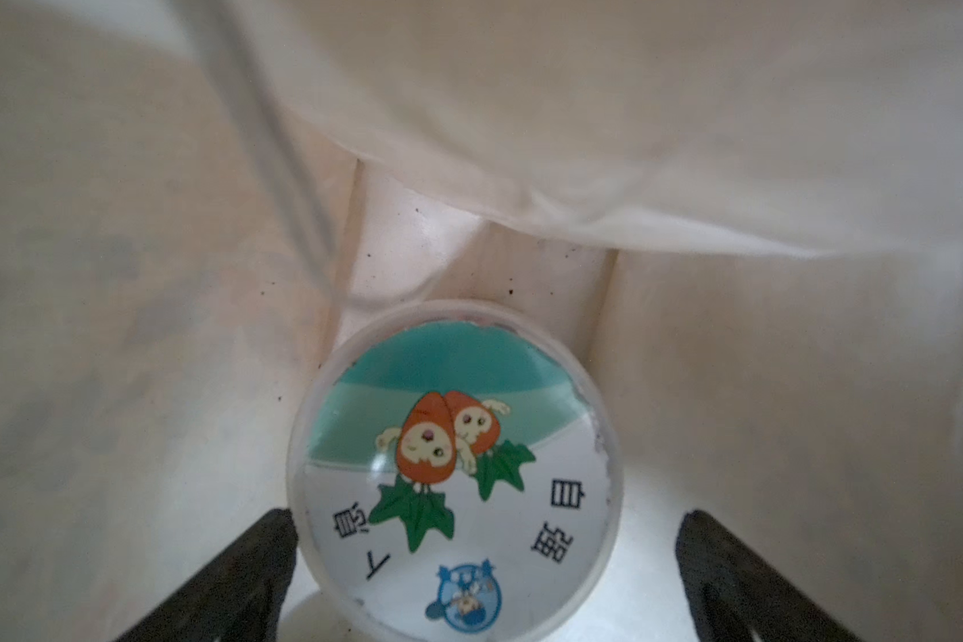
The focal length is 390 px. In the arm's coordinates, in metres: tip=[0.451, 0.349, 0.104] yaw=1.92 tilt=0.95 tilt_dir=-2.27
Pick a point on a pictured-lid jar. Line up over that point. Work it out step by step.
Pictured-lid jar: at (456, 472)
Where the gripper would land: (485, 526)
Error right in the picture ≈ -0.004 m
Error up in the picture ≈ 0.011 m
Picture right, in the arm's axes = (cos(yaw), sin(yaw)) = (cos(1.92), sin(1.92)) = (-0.342, 0.940)
Picture up, in the arm's axes = (-sin(yaw), cos(yaw)) = (-0.940, -0.342)
Move = error right × picture right + error up × picture up = -0.004 × (-0.342, 0.940) + 0.011 × (-0.940, -0.342) = (-0.009, -0.008) m
Target = tip + move = (0.451, 0.349) + (-0.009, -0.008) = (0.442, 0.341) m
Length of the move = √((-0.009)² + (-0.008)²) = 0.012 m
Lined up already (within 0.02 m)? 0.012 < 0.02, so yes
